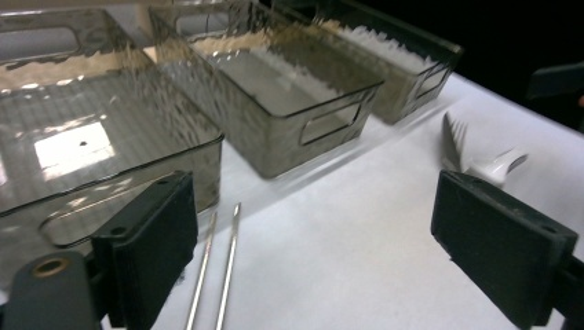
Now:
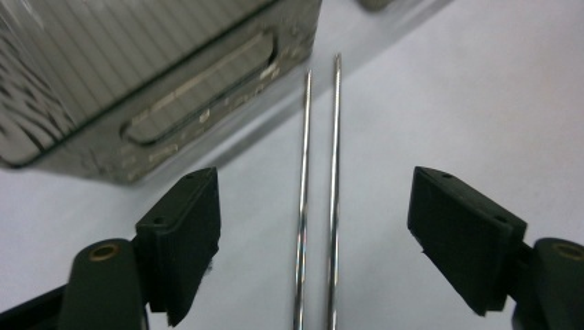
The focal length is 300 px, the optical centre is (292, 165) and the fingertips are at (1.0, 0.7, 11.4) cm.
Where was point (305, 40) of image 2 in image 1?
[211, 186]
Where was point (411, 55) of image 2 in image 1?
[293, 207]
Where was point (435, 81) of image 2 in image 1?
[311, 225]
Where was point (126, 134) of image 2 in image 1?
[43, 229]
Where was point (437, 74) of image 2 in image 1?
[312, 220]
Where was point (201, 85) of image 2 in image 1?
[117, 201]
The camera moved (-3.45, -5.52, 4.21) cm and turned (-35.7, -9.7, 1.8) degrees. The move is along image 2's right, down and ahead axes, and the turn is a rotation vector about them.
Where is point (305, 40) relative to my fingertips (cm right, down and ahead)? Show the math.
Match in image 1: (211, 186)
Lens distortion: small
Without the rotation = (211, 186) rotated by (35.7, 9.7, -1.8) degrees = (254, -16)
Shift in y = -16 - 40 = -56 px
Pixels from centre = -16 - 165 = -181 px
Depth = (focal length · move down - pixels from centre · move ahead) / shift = (300 · (-5.52) - (-181) · 4.21) / (-56) = (-1656 - (-762.01)) / (-56) = -893.99 / (-56) = 16.0 cm
Right of the camera = (x - centre x) · depth / focal length = (305 - 292) · 16.0 / 300 = 0.7 cm
Down from the camera = (y - centre y) · depth / focal length = (40 - 165) · 16.0 / 300 = -6.7 cm
Offset = (right, down, depth) - fingertips = (0.7, -6.7, 16.0) - (1.0, 0.7, 11.4) = (-0.3, -7.4, 4.6) cm
Between the fingers? no
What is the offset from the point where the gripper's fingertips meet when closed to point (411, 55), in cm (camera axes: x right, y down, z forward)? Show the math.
Match in image 1: (293, 207)
Lens distortion: small
Without the rotation = (293, 207) rotated by (35.7, 9.7, -1.8) degrees = (348, 5)
Shift in x = 348 - 411 = -63 px
Pixels from centre = 348 - 292 = 56 px
Depth = (focal length · move right - pixels from centre · move ahead) / shift = (300 · (-3.45) - 56 · 4.21) / (-63) = (-1035 - 235.76) / (-63) = -1270.76 / (-63) = 20.2 cm
Right of the camera = (x - centre x) · depth / focal length = (411 - 292) · 20.2 / 300 = 8.0 cm
Down from the camera = (y - centre y) · depth / focal length = (55 - 165) · 20.2 / 300 = -7.4 cm
Offset = (right, down, depth) - fingertips = (8.0, -7.4, 20.2) - (1.0, 0.7, 11.4) = (7.0, -8.1, 8.8) cm
Between the fingers? no
